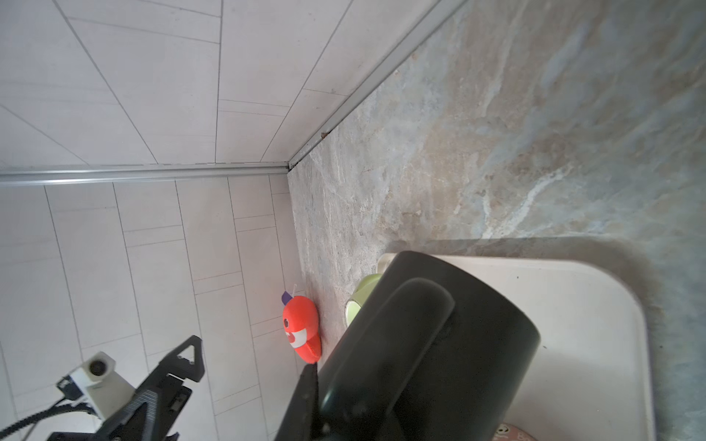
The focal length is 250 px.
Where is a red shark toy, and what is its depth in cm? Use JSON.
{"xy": [300, 316], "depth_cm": 63.4}
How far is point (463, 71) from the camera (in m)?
0.242
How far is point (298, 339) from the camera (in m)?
0.639
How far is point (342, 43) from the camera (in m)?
0.293
